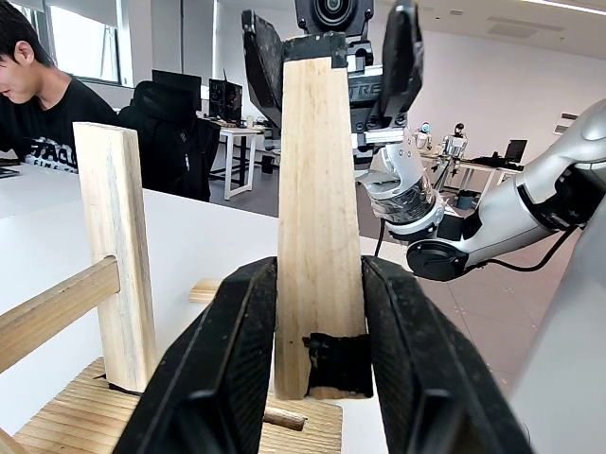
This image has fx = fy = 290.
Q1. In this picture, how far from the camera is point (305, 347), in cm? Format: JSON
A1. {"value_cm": 8.7}

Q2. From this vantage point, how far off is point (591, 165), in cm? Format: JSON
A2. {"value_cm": 24.8}

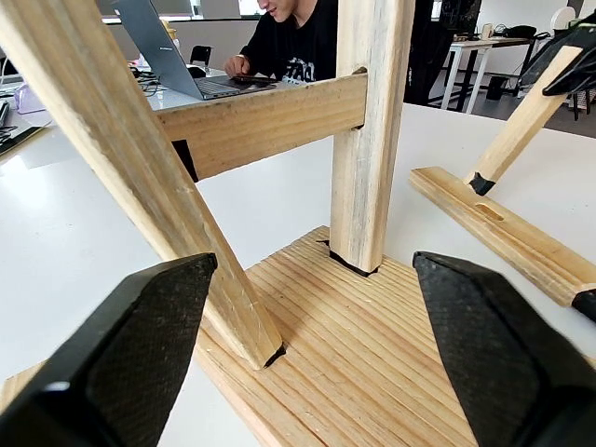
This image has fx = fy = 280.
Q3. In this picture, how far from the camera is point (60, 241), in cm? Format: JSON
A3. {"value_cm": 27.8}

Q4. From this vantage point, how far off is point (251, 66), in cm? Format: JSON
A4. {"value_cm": 105.2}

